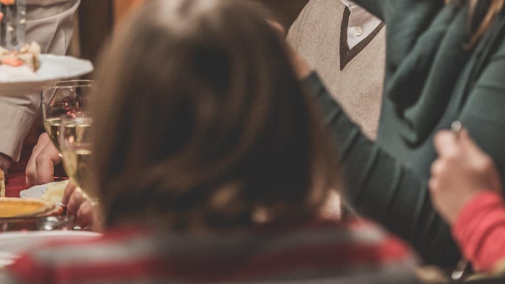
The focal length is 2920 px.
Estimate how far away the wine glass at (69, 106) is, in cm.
378.6
